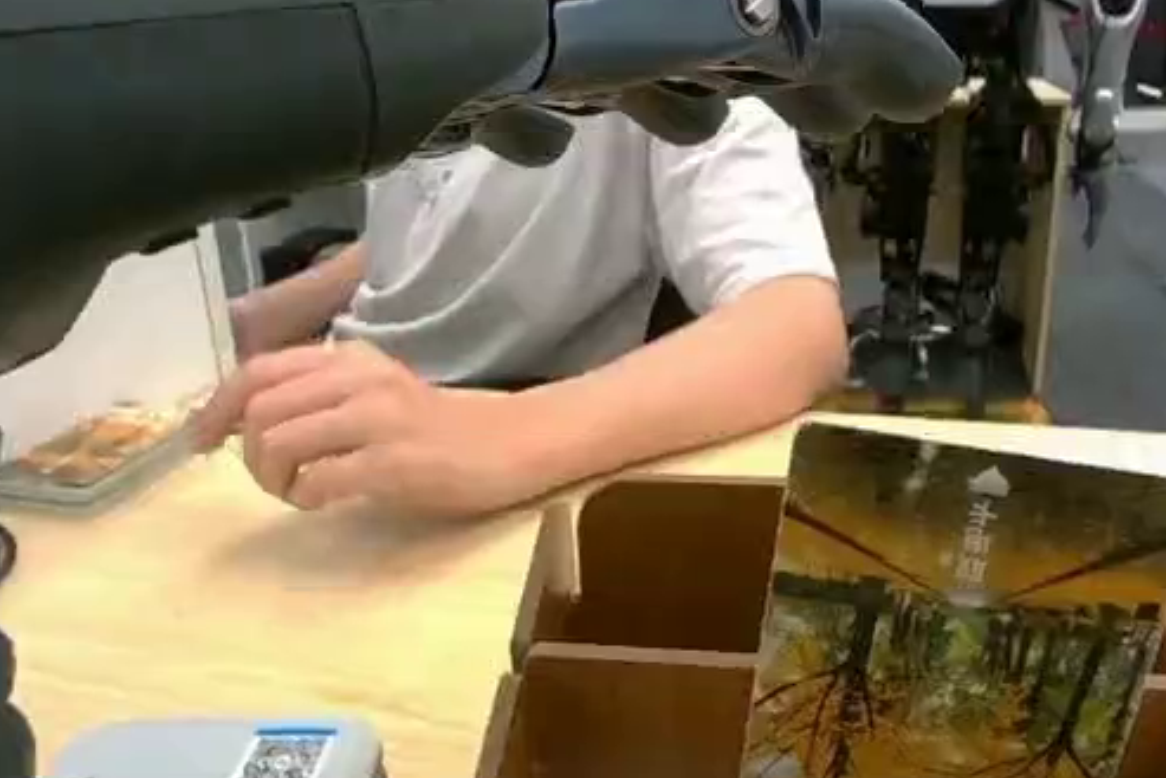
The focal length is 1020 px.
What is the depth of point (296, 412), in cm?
40.2
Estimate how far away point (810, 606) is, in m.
0.14
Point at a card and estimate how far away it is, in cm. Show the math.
Location: (975, 582)
Endpoints: (767, 618), (1143, 678)
Span in pixels = √((1143 − 767)² + (678 − 618)²) = 381 px
Actual span ≈ 5.3 cm
Depth = focal length × actual span ÷ span in pixels = 1020 × 5.3 ÷ 381 = 14.2 cm
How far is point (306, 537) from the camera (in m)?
0.44
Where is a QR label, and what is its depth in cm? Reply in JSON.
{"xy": [277, 772], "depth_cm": 25.6}
